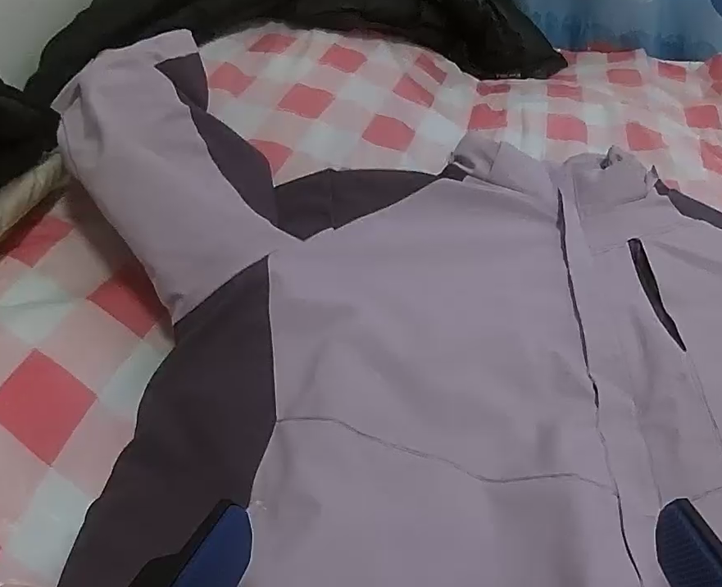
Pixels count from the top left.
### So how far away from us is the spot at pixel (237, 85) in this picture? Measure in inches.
22.9

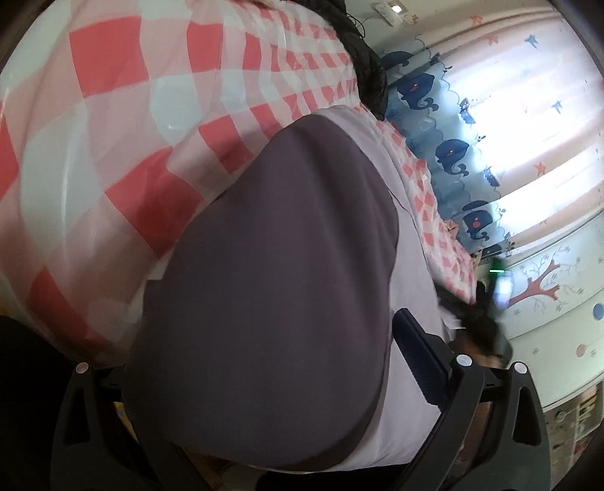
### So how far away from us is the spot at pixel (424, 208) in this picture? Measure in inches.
35.7

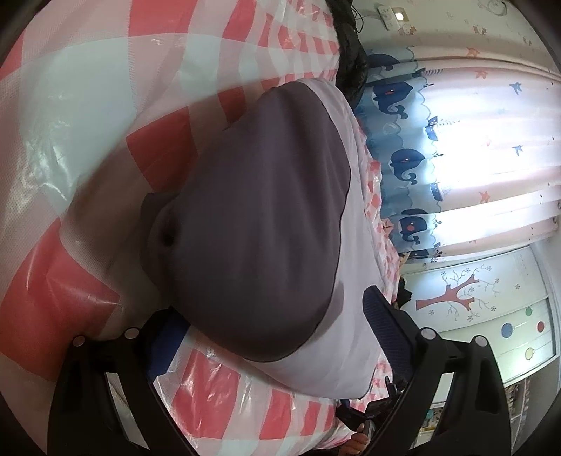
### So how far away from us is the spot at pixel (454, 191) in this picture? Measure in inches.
41.1

